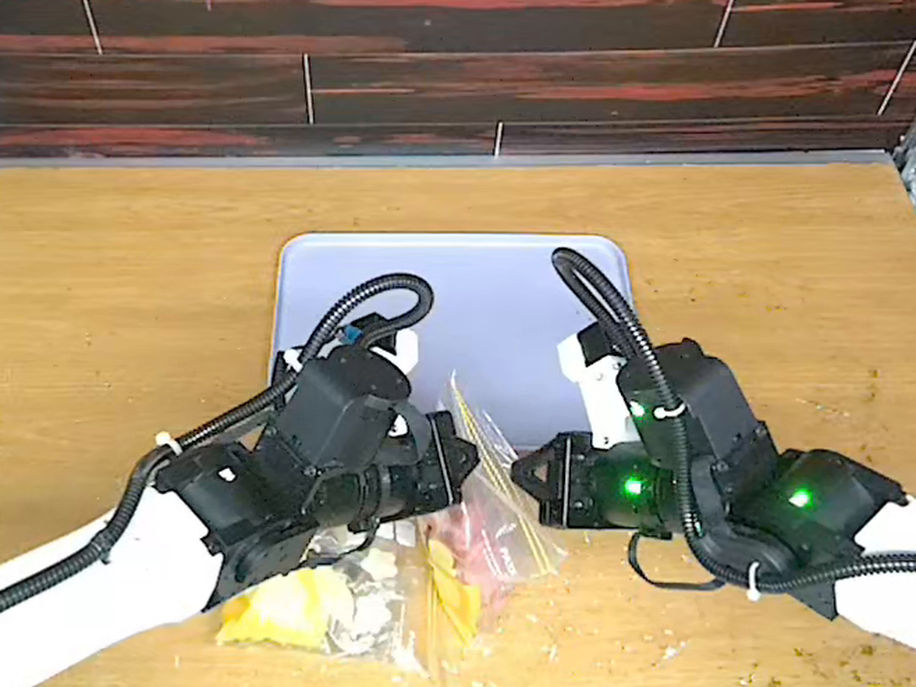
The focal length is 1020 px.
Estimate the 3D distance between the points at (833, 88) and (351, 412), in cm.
83.5
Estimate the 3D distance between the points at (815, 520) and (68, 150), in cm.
96.1
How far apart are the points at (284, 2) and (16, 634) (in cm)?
73.4
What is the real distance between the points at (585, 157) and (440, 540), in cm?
56.2
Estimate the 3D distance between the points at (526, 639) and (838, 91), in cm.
72.6
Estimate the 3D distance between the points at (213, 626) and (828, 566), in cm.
51.0
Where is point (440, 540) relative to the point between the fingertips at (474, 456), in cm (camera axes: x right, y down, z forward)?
-2.3, 7.6, 4.1
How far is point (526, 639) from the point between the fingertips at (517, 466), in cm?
17.5
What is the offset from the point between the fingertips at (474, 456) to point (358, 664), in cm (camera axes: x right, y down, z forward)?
-9.1, 18.2, 5.1
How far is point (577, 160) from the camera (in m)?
1.239
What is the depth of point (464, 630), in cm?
86.1
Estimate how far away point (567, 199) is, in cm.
118.2
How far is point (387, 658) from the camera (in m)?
0.831
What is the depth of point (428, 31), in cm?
108.9
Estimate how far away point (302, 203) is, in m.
1.186
